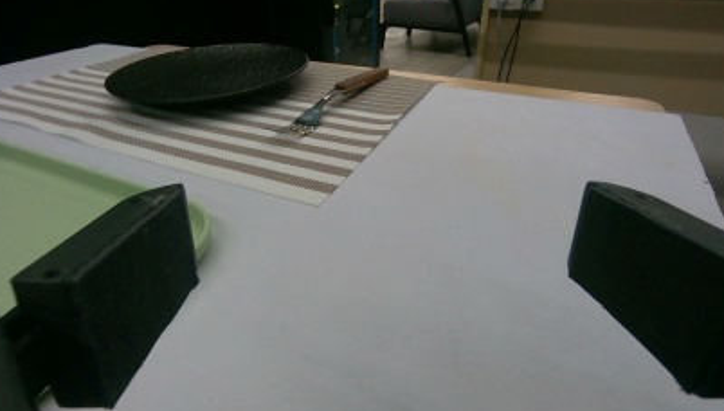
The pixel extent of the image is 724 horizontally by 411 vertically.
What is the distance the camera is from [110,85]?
1.238 ft

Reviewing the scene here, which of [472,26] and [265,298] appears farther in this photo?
[472,26]

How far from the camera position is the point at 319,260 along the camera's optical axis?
0.657 ft

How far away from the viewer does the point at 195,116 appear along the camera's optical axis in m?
0.363

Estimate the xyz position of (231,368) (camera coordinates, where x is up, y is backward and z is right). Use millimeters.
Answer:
(-64, -151, -51)

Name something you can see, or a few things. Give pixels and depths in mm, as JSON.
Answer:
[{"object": "white cover", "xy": [478, 197], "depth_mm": 243}, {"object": "plate", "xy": [206, 73], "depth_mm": 444}, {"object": "placemat", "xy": [244, 143], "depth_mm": 314}]

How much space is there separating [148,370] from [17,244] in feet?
0.415

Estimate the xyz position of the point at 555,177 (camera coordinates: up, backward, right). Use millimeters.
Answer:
(18, -260, 128)

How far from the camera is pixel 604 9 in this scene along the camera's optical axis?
4.139 feet

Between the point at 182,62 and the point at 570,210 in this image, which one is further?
the point at 182,62

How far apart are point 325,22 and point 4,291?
1.575 metres

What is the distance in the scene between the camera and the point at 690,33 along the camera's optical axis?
121.0 cm

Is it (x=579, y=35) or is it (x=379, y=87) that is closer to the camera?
(x=379, y=87)

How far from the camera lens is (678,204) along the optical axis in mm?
232

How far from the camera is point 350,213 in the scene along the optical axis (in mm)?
233

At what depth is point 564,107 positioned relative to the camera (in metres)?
0.361

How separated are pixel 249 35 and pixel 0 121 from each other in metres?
1.183

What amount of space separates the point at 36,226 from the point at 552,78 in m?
1.531
